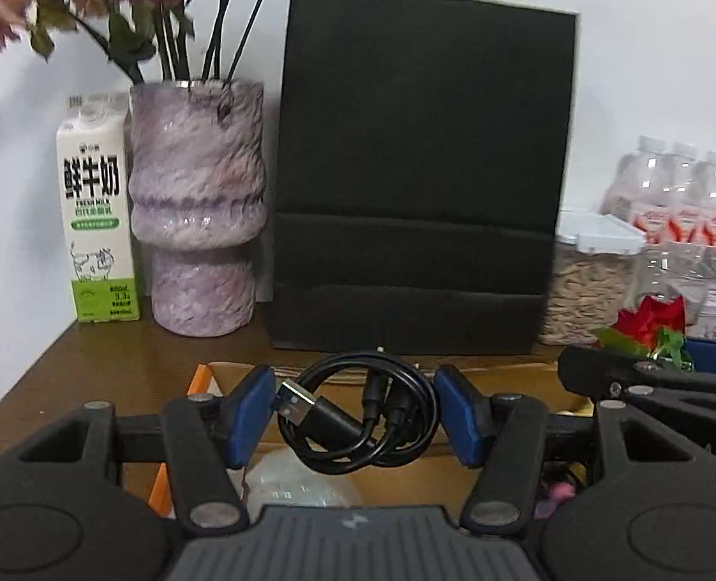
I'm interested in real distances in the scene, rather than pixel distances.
Straight-line distance, the spot at pixel (556, 424) to the spot at pixel (458, 132): 0.33 metres.
The spot at pixel (48, 389) has a depth from the camera of 0.34 metres.
The straight-line distance between the spot at pixel (54, 237) and the spot at pixel (154, 62) is 0.29 metres.
The spot at pixel (692, 132) has a depth from the camera of 0.49 metres.
Looking through the camera, the spot at pixel (54, 237) is about 0.52 metres away.
Looking through the camera, the spot at pixel (154, 62) is about 0.38 metres away.
In camera coordinates, the spot at pixel (556, 424) has a depth of 0.10 metres.
The distance between the lens and the spot at pixel (458, 132) is 0.38 metres.
